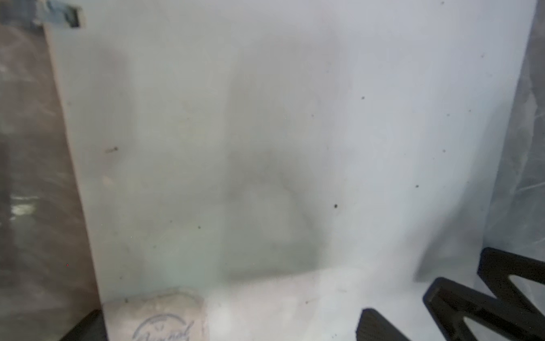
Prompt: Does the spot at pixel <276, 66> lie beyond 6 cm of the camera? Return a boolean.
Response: true

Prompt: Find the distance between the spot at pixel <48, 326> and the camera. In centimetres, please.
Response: Somewhere near 8.3 cm.

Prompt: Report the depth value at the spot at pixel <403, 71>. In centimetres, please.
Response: Maybe 11.6 cm.

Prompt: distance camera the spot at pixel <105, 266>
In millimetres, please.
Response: Somewhere near 86 mm.

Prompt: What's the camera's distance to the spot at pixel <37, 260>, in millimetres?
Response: 77 mm or so.

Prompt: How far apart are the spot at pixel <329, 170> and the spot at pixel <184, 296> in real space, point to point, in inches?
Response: Around 2.9 in, point to point.

